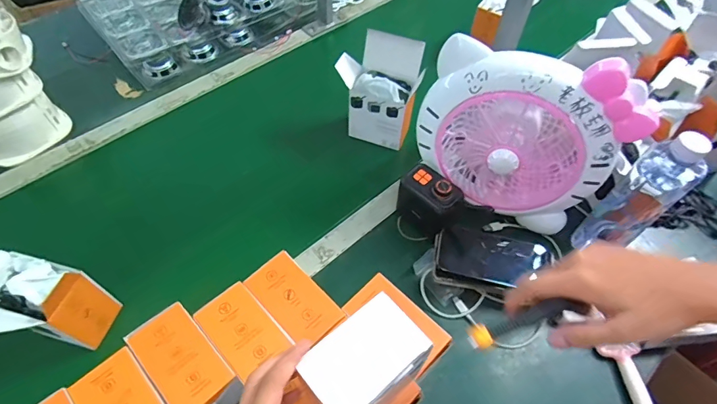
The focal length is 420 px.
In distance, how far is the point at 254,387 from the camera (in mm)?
307

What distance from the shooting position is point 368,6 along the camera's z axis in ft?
3.236

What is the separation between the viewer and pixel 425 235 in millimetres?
650

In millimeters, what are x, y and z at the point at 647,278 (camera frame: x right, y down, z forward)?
(215, 57, 310)

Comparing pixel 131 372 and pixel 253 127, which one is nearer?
pixel 131 372

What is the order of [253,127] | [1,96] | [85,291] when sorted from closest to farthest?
1. [85,291]
2. [1,96]
3. [253,127]

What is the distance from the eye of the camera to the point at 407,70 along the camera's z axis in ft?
2.230

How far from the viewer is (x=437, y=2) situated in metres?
1.142

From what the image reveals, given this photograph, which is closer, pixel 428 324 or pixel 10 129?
pixel 428 324

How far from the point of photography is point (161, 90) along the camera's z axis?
81.9 cm

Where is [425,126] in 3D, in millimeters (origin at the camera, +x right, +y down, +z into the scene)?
(95, -107, 588)

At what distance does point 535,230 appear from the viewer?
25.14 inches

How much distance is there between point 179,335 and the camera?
0.453 meters

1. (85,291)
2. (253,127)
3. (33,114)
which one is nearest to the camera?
(85,291)

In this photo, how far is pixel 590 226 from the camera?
599 mm

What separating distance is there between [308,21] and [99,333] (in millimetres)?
737

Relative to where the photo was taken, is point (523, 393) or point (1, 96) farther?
point (1, 96)

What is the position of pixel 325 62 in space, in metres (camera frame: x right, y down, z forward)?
(-0.077, -0.325, 0.967)

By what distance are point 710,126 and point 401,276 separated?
53.1 cm

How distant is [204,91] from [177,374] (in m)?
0.560

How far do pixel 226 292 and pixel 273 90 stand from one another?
586 millimetres

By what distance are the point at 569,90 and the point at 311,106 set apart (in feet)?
2.026

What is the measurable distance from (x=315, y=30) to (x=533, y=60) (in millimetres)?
571
